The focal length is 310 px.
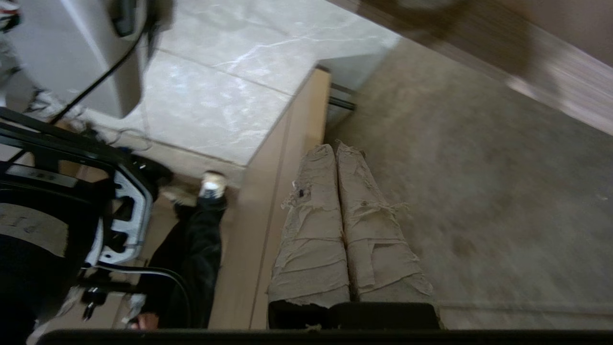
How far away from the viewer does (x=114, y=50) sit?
1.531 feet

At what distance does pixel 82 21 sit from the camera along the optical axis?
0.404 metres

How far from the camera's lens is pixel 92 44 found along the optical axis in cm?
43.8

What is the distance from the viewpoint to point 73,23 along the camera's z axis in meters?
0.408

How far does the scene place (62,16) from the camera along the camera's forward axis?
40.0cm
